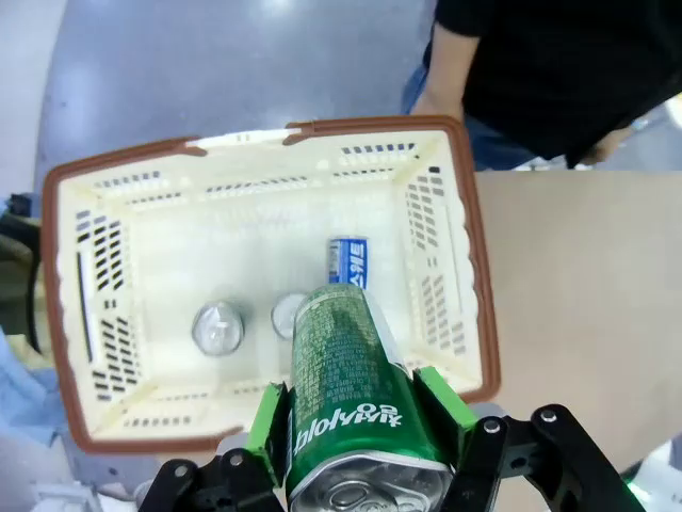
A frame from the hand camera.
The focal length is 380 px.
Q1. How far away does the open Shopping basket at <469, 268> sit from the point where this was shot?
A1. Estimated at 32.7 centimetres.

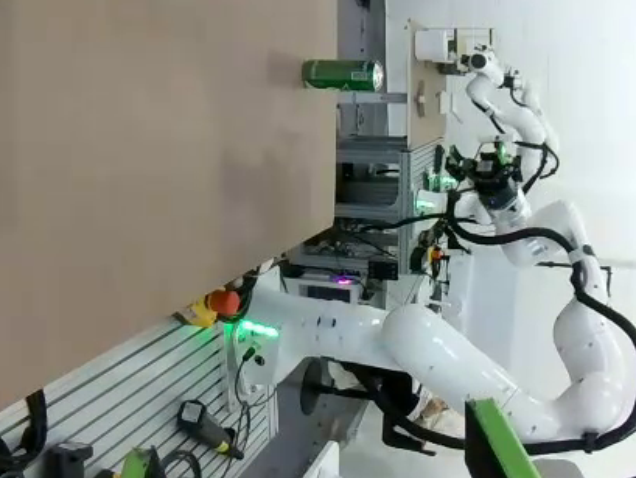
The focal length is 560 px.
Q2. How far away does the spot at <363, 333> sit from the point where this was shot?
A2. Estimated at 105.8 centimetres.

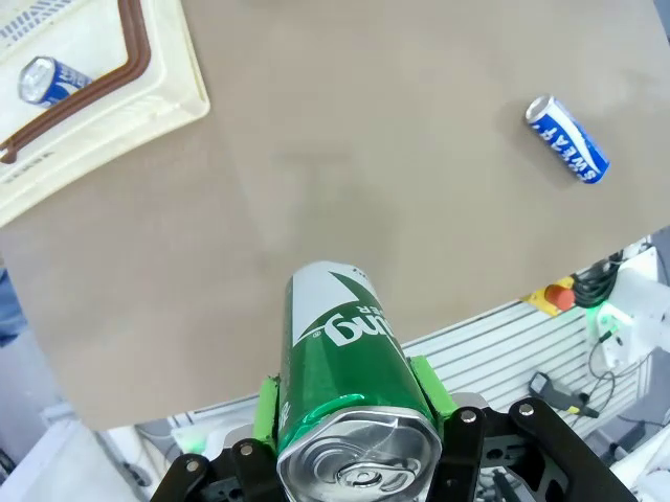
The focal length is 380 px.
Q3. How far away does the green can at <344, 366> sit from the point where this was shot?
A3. Estimated at 11.0 centimetres.

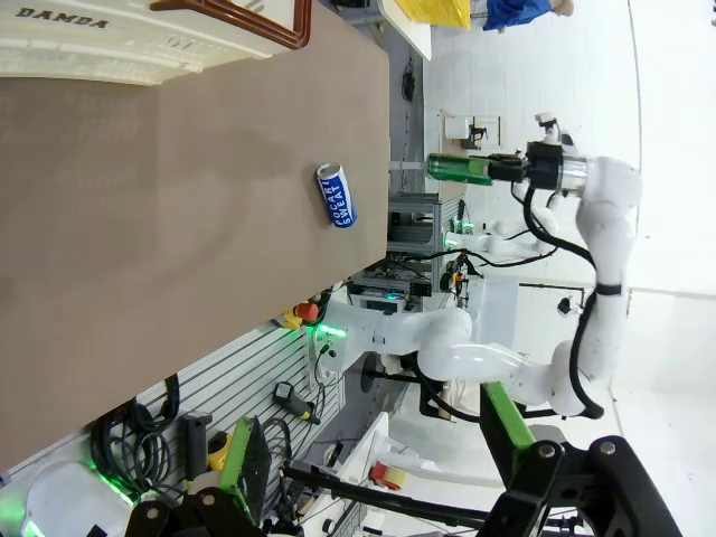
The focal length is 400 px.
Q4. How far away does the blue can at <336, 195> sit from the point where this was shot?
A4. Estimated at 76.9 centimetres.

